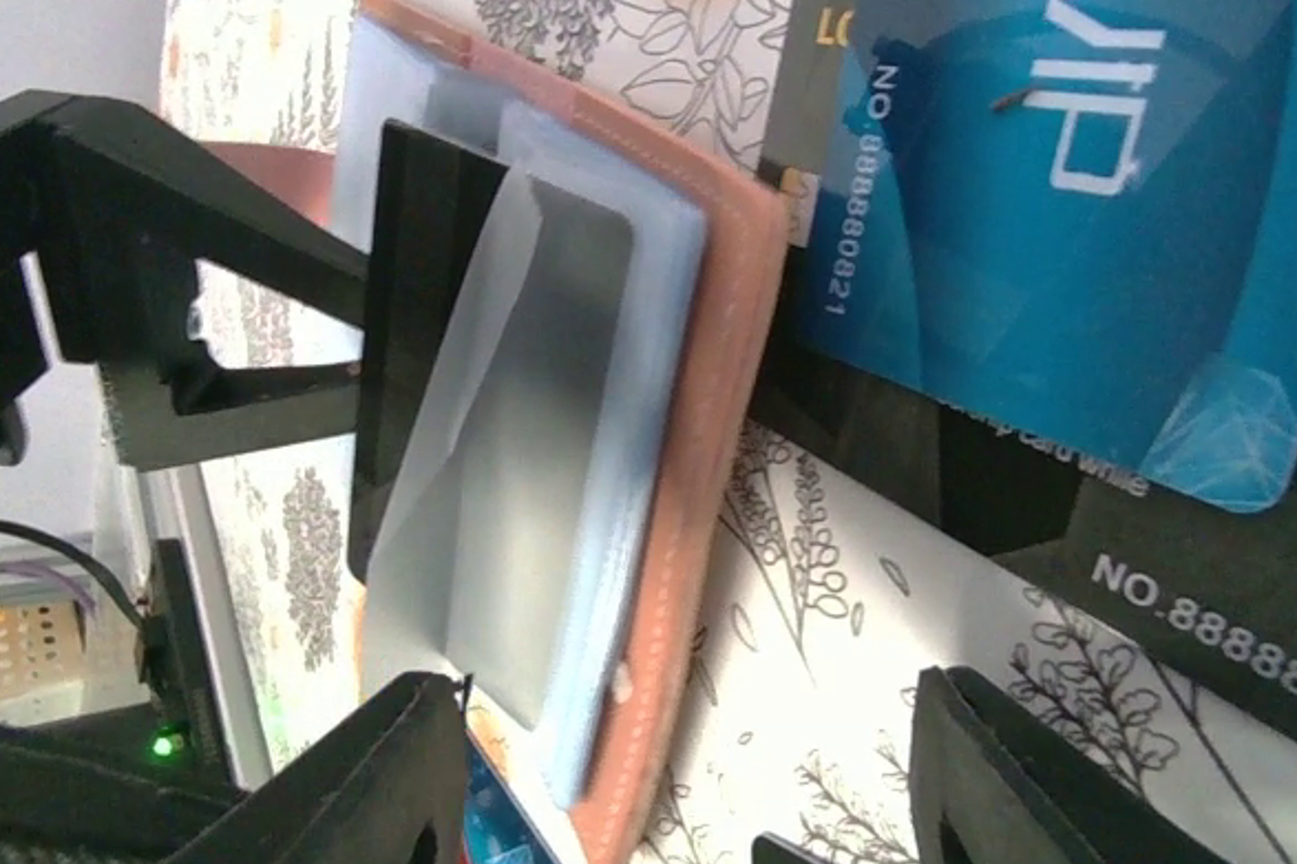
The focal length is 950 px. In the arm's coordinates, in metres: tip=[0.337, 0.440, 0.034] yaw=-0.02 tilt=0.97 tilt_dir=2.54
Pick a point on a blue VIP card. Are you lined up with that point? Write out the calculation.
Blue VIP card: pixel (1147, 23)
Where the gripper would land if lowered straight down: (847, 682)
Gap right in the image ~ 0.038 m
Gap up in the image ~ 0.063 m
Image right, in the arm's axes = (cos(yaw), sin(yaw)) = (cos(-0.02), sin(-0.02)) = (1.000, -0.020)
Image up, in the arm's axes = (-sin(yaw), cos(yaw)) = (0.020, 1.000)
Move = gap right * image right + gap up * image up = 0.038 * (1.000, -0.020) + 0.063 * (0.020, 1.000) = (0.039, 0.062) m
New position = tip + move = (0.337, 0.440) + (0.039, 0.062) = (0.376, 0.502) m
Length of the move = sqrt(0.039**2 + 0.062**2) = 0.073 m
Lined up (within 0.02 m)? 0.073 >= 0.02, so no
